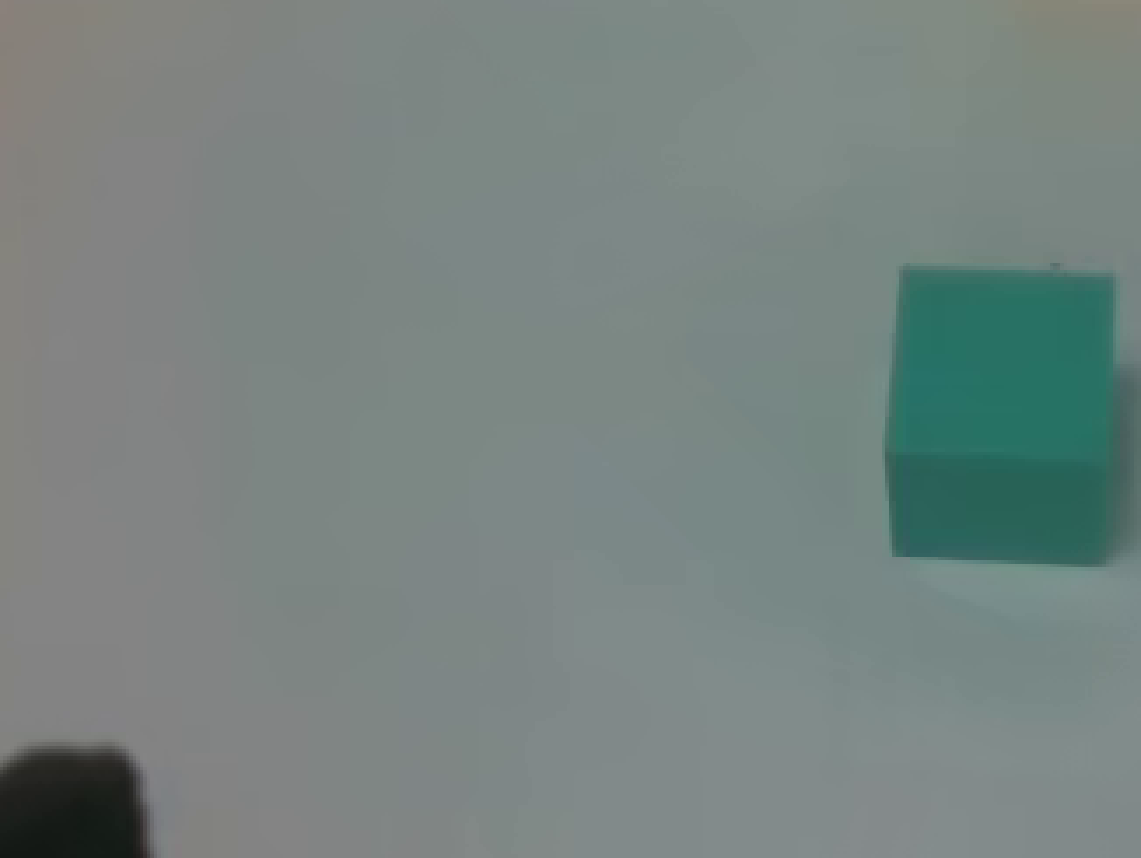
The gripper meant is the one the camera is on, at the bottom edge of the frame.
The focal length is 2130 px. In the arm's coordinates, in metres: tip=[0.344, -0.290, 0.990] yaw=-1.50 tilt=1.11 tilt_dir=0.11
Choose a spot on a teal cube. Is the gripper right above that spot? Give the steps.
Teal cube: pixel (1002, 411)
Spot straight below the gripper: below the picture
Offset right in the picture: about 0.027 m
Offset up in the picture: about 0.182 m
Picture right, in the arm's axes = (cos(yaw), sin(yaw)) = (cos(-1.50), sin(-1.50)) = (0.071, -0.997)
Picture up, in the arm's axes = (-sin(yaw), cos(yaw)) = (0.997, 0.071)
Move = offset right * picture right + offset up * picture up = 0.027 * (0.071, -0.997) + 0.182 * (0.997, 0.071) = (0.183, -0.014) m
New position = tip + move = (0.344, -0.290) + (0.183, -0.014) = (0.527, -0.304) m
Distance to move = sqrt(0.183^2 + (-0.014)^2) = 0.184 m
Lined up (within 0.02 m)? 0.184 >= 0.02, so no
